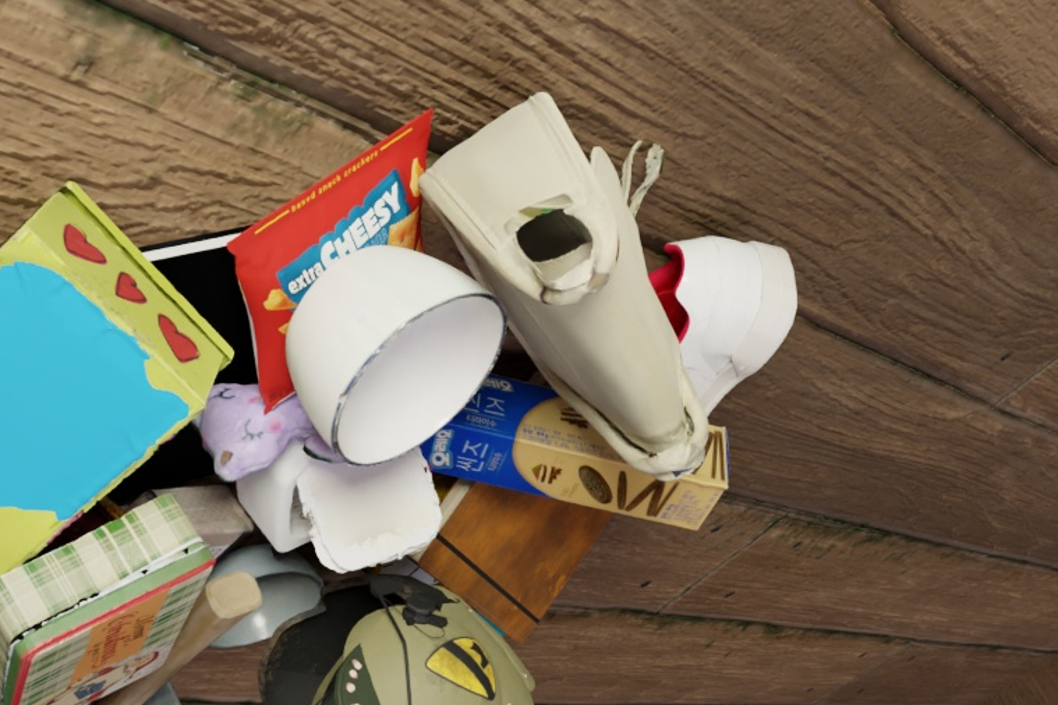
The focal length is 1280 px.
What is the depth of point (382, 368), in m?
0.632
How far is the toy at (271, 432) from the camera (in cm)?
74.8
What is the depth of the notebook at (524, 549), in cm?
99.5
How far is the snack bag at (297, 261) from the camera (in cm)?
68.8
